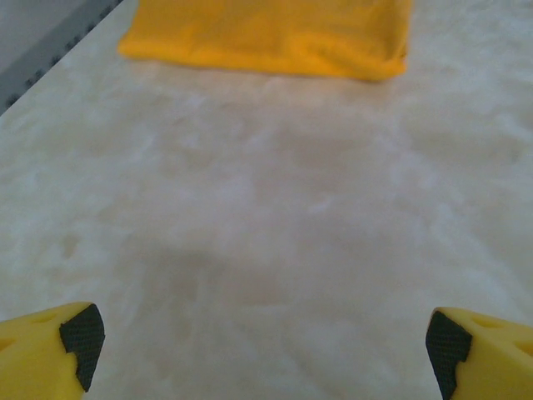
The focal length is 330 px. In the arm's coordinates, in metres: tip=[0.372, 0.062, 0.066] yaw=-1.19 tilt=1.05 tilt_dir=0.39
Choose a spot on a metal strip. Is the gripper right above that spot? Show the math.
Metal strip: at (50, 58)
Going straight down, the gripper lands at: (263, 355)
Gap right in the image ≈ -0.182 m
Gap up in the image ≈ 0.228 m
Image right, in the arm's axes = (cos(yaw), sin(yaw)) = (cos(-1.19), sin(-1.19)) = (0.372, -0.928)
Image up, in the arm's axes = (-sin(yaw), cos(yaw)) = (0.928, 0.372)
Move = gap right * image right + gap up * image up = -0.182 * (0.372, -0.928) + 0.228 * (0.928, 0.372) = (0.144, 0.254) m
New position = tip + move = (0.372, 0.062) + (0.144, 0.254) = (0.516, 0.316) m
Length of the move = sqrt(0.144^2 + 0.254^2) = 0.292 m
Lined up (within 0.02 m)? 0.292 >= 0.02, so no
